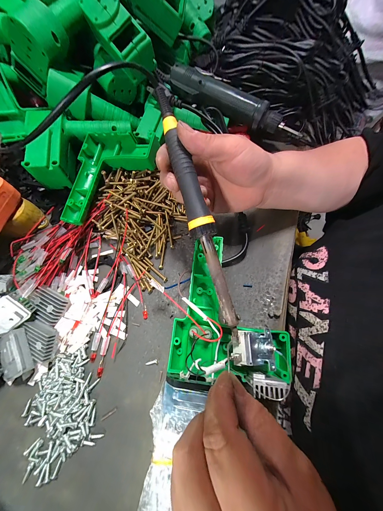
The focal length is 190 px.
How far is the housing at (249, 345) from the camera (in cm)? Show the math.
Opposite edges: (195, 241), (195, 390)
Real size ≈ 16.0 cm
Apparent size = 390 − 241 = 149 px
Depth = focal length × real size / apparent size = 190 × 16.0 / 149 = 20.4 cm
